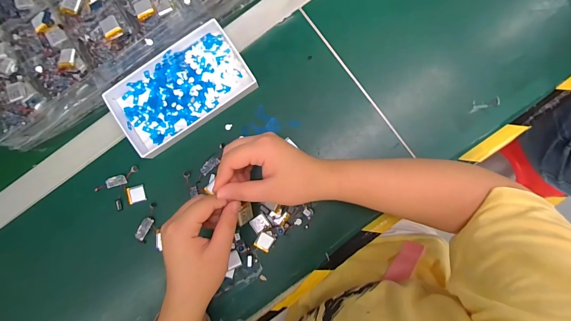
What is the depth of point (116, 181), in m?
0.400
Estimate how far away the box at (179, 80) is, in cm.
39.8
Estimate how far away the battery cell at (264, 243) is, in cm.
38.4
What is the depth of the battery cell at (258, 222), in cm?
38.7
